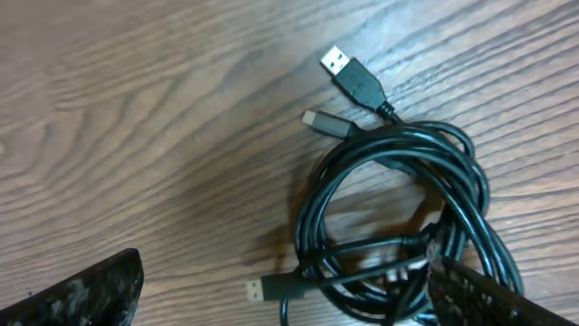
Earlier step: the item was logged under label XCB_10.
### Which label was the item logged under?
The item was logged under label XCB_10.

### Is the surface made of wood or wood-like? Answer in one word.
Yes

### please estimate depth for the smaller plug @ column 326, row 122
16.6 cm

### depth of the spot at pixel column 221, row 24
16.8 cm

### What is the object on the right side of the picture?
It is a coiled black cable.

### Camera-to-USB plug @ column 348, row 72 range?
15.9 cm

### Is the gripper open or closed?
The gripper is open.

